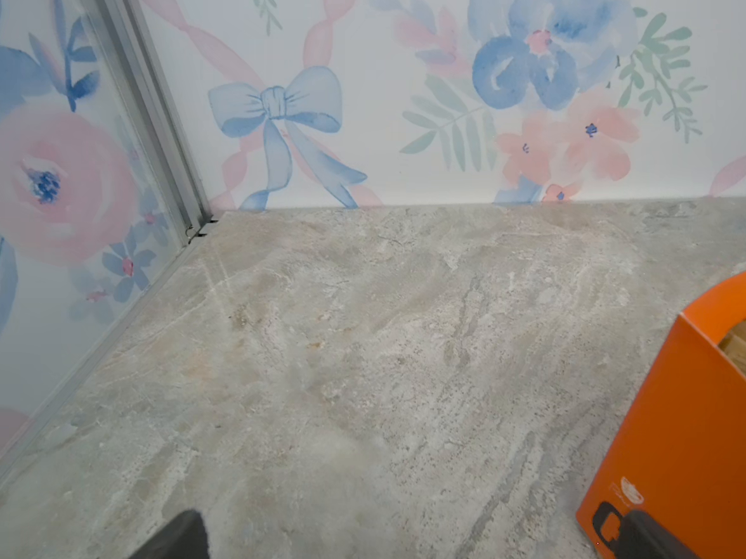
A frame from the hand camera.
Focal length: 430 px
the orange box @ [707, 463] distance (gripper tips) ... 9.6 cm
